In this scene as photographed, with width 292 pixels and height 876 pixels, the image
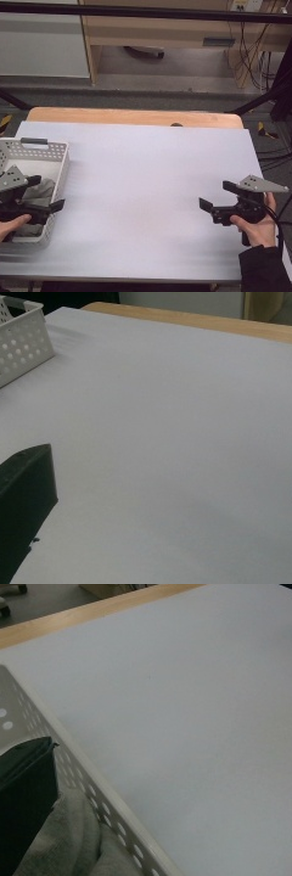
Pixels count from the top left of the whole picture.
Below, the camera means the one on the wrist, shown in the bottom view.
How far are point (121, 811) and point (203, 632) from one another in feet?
1.21

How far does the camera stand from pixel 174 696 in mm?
326

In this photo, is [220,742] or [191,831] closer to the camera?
[191,831]

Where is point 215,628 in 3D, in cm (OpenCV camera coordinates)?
(11.5, -16.8, 43.8)

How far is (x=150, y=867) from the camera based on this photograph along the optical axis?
13.3 centimetres

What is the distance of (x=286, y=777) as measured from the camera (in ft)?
0.82

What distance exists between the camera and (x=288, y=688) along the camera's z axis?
0.34 m

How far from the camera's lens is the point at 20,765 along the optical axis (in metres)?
0.07

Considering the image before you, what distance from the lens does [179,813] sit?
0.23 m

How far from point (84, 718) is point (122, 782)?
0.09 metres

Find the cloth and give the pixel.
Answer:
[72, 841]

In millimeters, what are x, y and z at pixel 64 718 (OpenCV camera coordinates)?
(-89, -12, 299)

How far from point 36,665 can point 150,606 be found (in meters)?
0.24

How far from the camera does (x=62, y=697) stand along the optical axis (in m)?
0.32

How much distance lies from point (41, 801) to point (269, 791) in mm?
216

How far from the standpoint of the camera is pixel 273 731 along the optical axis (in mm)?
289

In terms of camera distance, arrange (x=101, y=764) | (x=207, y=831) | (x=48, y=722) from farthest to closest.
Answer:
(x=101, y=764), (x=207, y=831), (x=48, y=722)

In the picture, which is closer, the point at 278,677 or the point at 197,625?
the point at 278,677
